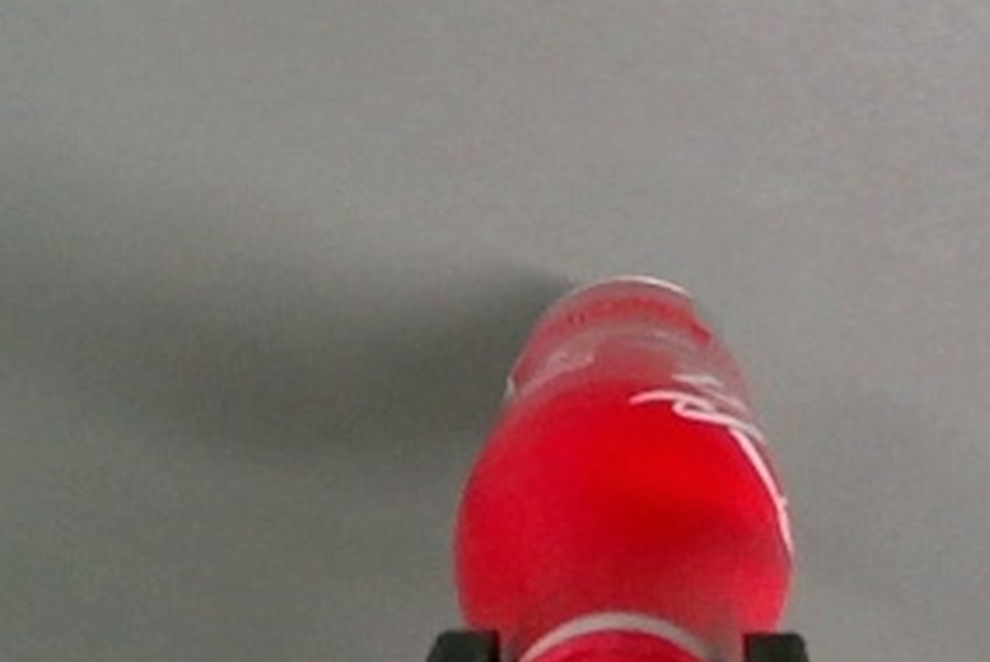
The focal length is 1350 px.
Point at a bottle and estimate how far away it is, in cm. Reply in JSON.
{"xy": [620, 537], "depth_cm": 16.0}
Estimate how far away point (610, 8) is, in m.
0.350
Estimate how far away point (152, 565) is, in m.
0.364
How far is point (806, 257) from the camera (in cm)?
36.2
